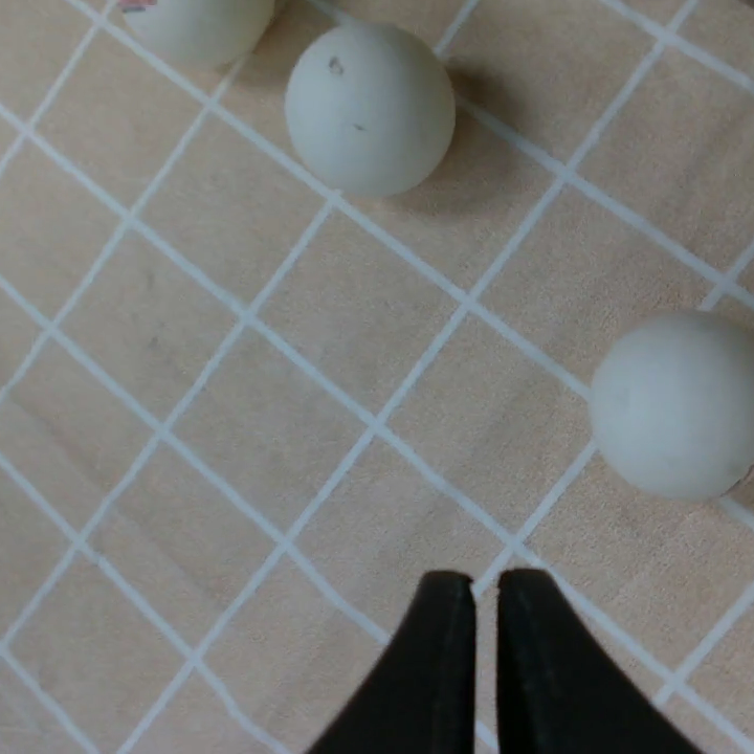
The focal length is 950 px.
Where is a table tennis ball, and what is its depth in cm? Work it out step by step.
Location: (688, 401)
Opposite edges: (622, 477), (751, 334)
Span in pixels = √((751 - 622)² + (477 - 334)²) = 193 px
Real span ≈ 3.8 cm
Depth = focal length · real span / span in pixels = 950 · 3.8 / 193 = 18.7 cm
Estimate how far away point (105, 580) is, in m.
0.26
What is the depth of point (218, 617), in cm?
25.0
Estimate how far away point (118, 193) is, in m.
0.27
